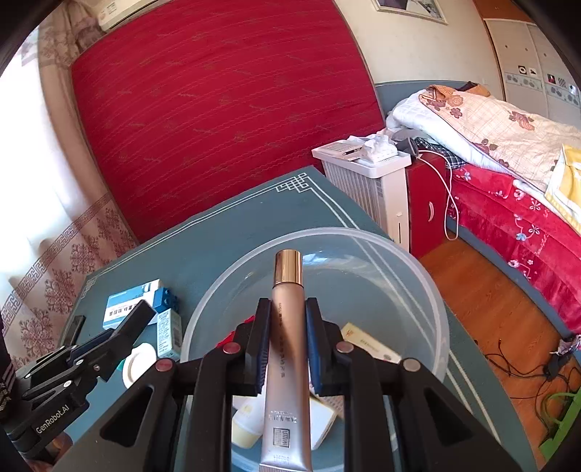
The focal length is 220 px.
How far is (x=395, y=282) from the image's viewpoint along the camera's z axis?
0.180 meters

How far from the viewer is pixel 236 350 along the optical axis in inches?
3.01

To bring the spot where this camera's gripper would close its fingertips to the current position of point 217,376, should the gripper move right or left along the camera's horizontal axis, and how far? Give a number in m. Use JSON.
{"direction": "left", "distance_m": 0.023}

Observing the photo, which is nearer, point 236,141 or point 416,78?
point 236,141

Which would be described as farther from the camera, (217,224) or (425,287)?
(217,224)

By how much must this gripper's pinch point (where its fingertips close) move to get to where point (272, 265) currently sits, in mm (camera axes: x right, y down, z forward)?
(-15, -19, 115)

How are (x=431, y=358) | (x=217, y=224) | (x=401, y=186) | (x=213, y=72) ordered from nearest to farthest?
(x=431, y=358)
(x=217, y=224)
(x=401, y=186)
(x=213, y=72)

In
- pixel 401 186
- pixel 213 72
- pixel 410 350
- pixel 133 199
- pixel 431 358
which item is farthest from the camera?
pixel 133 199

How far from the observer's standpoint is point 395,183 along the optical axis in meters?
0.740

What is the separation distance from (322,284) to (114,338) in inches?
7.71

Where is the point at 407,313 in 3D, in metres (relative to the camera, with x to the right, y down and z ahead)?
(0.103, 0.054, 0.163)

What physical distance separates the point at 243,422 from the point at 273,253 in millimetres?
171

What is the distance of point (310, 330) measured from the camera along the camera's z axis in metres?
0.094

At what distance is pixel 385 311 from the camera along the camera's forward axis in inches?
6.98

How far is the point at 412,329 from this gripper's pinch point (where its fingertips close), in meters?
0.106

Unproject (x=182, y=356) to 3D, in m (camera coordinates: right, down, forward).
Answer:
(-0.099, 0.103, 0.180)

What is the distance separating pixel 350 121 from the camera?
115.2cm

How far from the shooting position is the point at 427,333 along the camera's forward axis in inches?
5.09

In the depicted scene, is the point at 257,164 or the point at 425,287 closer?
the point at 425,287

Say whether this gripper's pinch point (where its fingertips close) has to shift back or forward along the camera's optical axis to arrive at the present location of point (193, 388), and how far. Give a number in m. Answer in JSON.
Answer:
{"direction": "back", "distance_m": 0.065}

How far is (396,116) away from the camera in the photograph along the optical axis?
3.568ft

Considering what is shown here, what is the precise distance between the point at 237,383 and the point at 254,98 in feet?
4.074

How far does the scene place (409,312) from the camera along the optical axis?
0.163 metres

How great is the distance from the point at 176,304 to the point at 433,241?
120.5cm

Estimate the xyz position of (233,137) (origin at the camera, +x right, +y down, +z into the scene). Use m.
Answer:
(-0.272, -0.576, 1.039)

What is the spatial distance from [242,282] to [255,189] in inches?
12.46

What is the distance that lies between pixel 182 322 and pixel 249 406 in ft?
0.571
